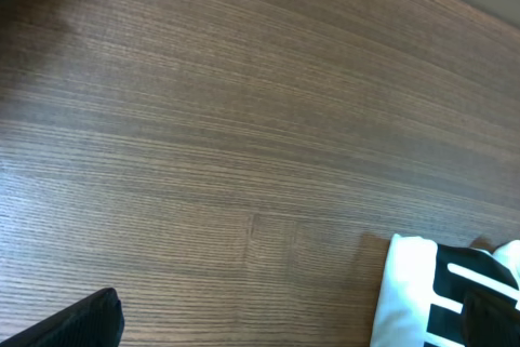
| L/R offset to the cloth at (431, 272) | right by 11 centimetres |
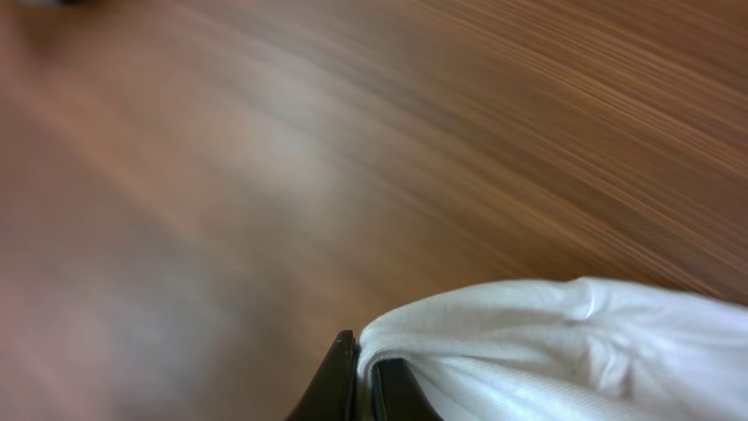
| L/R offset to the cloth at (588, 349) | right by 10 centimetres |
